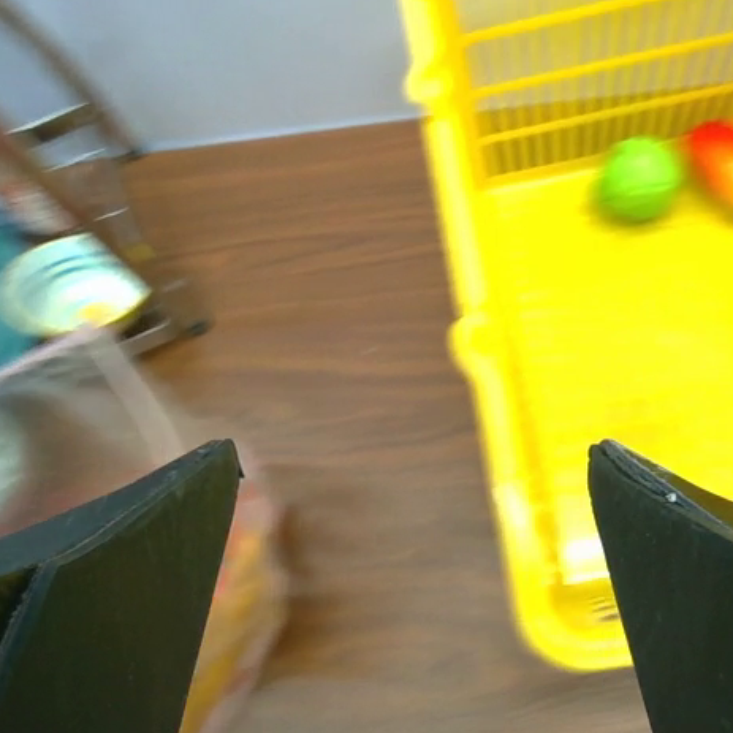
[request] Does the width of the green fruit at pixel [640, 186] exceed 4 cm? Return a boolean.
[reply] true
